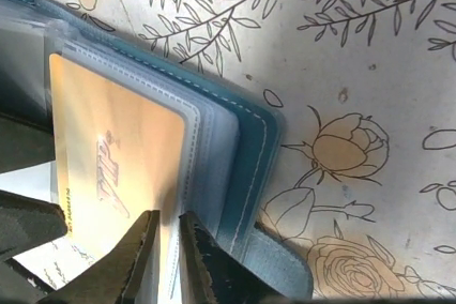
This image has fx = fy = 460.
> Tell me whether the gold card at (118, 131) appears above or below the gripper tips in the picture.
above
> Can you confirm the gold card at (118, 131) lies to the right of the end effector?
no
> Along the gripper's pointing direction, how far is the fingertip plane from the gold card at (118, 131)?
~0.8 in
